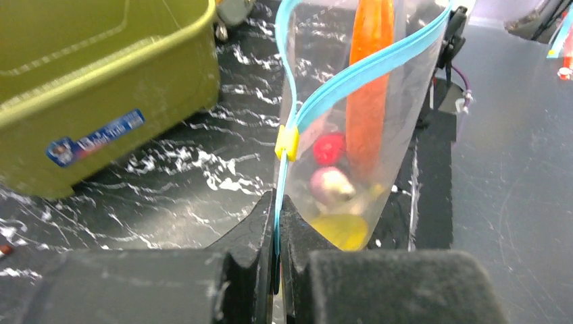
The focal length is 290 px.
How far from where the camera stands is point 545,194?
0.42 m

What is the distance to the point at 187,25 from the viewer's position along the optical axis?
20.19 inches

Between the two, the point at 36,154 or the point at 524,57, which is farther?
the point at 524,57

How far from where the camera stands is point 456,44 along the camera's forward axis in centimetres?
42.6

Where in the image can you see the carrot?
(366, 115)

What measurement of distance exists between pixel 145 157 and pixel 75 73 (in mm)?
244

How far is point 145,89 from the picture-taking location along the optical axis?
37.6 centimetres

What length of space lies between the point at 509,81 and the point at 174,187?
25.24 inches

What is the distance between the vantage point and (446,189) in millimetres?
426

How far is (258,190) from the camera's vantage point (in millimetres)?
425

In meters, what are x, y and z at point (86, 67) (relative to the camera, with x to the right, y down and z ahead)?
(-0.366, -0.183, 0.541)

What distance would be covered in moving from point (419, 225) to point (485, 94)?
0.32 metres

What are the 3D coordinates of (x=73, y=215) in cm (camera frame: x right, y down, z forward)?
(-29.1, 7.1, 40.4)

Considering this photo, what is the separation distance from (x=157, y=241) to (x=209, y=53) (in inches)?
10.61

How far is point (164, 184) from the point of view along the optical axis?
0.43 m

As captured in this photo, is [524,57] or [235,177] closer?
[235,177]

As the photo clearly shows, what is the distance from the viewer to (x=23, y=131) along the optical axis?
0.31 metres
